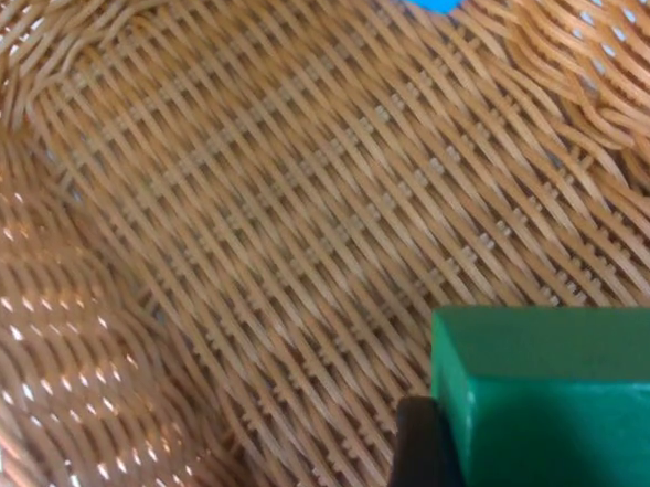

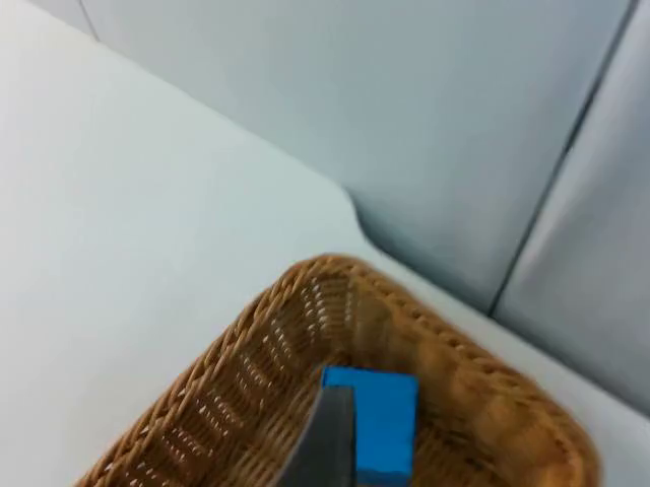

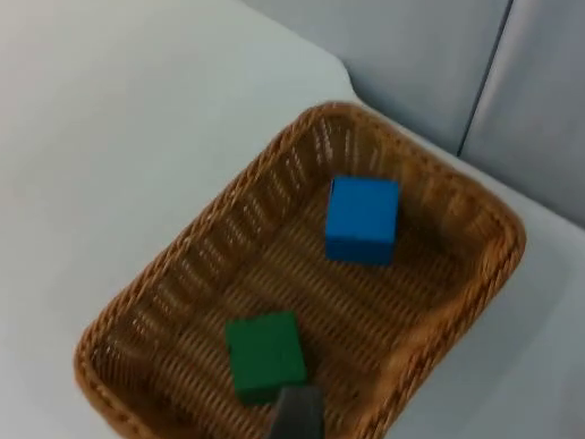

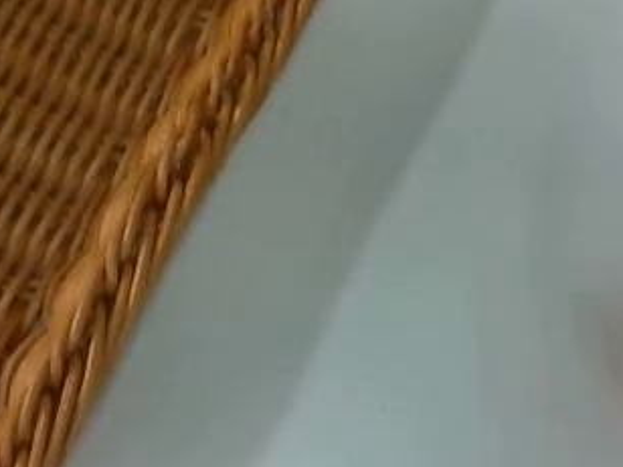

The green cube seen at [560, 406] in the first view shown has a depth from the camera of 88 mm.
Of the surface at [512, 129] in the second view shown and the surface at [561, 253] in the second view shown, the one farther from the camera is the surface at [561, 253] in the second view shown.
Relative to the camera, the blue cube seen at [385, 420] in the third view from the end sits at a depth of 316 mm.
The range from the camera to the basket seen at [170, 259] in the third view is 487 mm.
